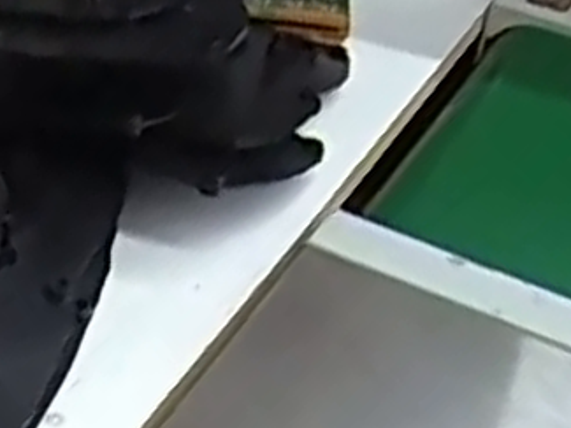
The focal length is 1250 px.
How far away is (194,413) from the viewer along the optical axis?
538mm

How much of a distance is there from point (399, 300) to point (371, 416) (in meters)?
0.085

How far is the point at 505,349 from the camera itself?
0.631 meters

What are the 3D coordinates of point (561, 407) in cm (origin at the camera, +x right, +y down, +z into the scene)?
(12.5, 9.0, 60.7)

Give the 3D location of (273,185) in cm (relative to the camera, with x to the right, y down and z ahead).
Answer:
(-0.7, -1.5, 68.2)

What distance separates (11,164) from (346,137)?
0.679ft

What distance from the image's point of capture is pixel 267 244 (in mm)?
654

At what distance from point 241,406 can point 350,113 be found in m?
0.257

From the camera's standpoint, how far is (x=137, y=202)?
2.078 feet

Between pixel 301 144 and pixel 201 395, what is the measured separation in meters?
0.214

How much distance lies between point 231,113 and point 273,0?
217 millimetres

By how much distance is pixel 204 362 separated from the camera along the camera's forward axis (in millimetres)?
566

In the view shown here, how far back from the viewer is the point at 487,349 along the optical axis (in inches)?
24.83

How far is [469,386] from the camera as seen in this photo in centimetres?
61.1

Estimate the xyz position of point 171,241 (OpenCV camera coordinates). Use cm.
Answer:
(-5.8, 1.4, 64.3)

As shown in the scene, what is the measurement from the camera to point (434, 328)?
0.635m

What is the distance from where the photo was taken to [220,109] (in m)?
0.670

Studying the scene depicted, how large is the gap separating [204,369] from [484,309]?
0.160 metres
